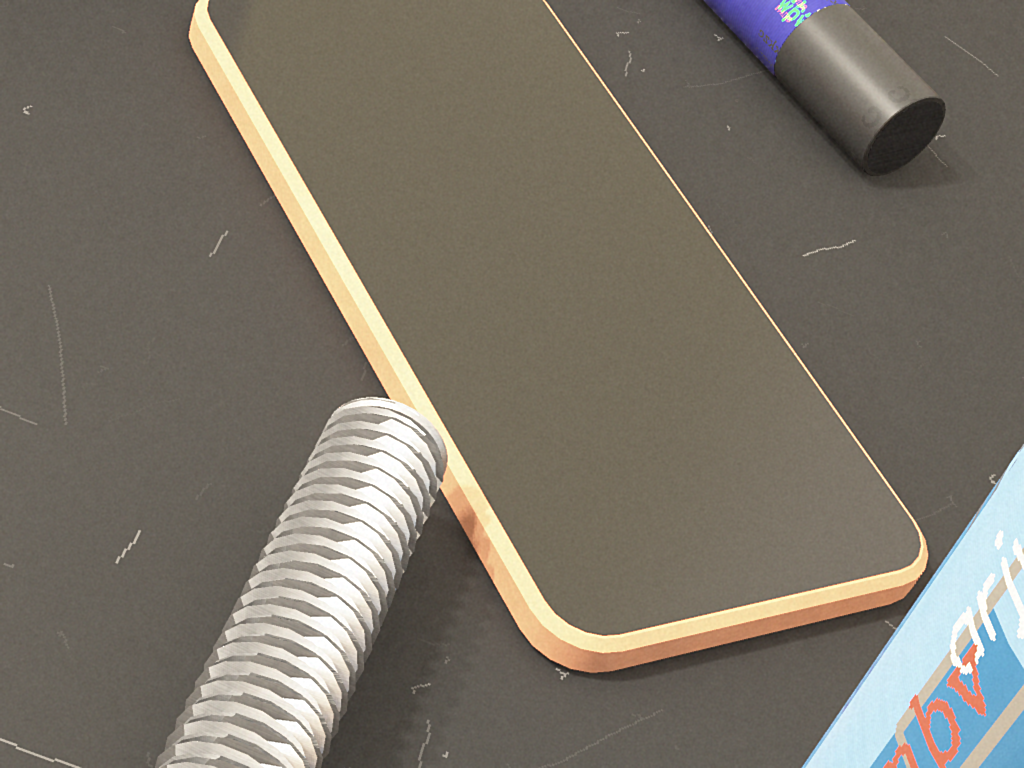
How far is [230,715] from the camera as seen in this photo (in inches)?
11.08

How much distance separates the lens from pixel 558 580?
1.099 ft

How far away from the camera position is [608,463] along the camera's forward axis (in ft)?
1.168

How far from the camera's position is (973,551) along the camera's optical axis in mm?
215

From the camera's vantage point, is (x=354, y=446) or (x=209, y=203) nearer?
(x=354, y=446)

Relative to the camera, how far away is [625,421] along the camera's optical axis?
364mm

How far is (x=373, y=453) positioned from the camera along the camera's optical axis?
1.045ft

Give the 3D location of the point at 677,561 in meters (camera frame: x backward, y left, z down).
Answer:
(-0.345, -0.026, 0.028)

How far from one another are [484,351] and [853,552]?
0.069 meters

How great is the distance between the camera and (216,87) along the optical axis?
40.2cm

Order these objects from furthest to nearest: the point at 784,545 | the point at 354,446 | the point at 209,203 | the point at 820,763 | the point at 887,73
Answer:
the point at 887,73 > the point at 209,203 > the point at 784,545 > the point at 354,446 > the point at 820,763

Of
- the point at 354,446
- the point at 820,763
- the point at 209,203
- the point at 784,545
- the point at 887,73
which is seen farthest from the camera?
the point at 887,73

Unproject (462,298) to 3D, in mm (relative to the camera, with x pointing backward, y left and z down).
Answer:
(-373, 8, -14)

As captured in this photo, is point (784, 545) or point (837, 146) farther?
point (837, 146)

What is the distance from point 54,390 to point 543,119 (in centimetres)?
11.8

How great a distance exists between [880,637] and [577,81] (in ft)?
0.426

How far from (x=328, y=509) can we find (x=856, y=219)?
0.166 metres

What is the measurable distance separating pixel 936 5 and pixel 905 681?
312 mm

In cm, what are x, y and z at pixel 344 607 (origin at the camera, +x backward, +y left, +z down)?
(-29.8, 2.3, 3.0)

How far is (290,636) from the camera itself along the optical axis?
0.292 m

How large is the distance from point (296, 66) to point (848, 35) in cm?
11.6

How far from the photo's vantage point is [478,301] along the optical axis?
0.374 metres

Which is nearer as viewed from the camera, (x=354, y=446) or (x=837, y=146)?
(x=354, y=446)
